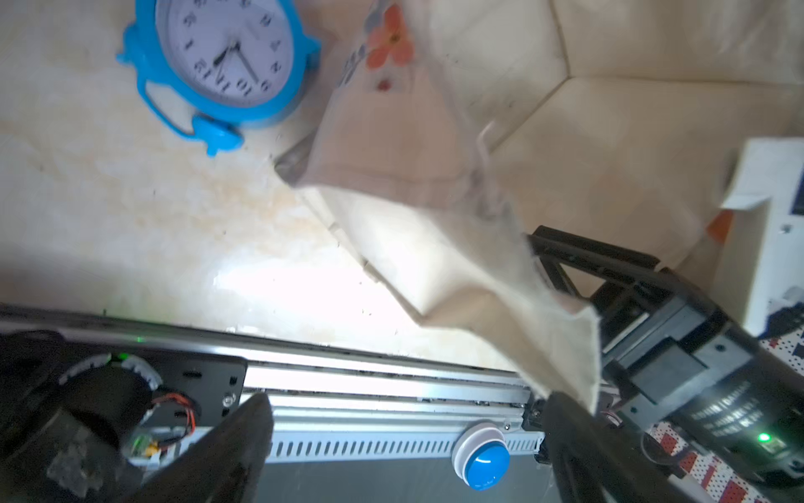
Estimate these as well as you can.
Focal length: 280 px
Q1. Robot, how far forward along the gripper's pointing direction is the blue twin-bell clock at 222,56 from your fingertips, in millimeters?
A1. 193

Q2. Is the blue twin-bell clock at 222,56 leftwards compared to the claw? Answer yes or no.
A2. yes

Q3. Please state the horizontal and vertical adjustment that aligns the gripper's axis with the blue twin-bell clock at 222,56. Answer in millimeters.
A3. left by 141, up by 113

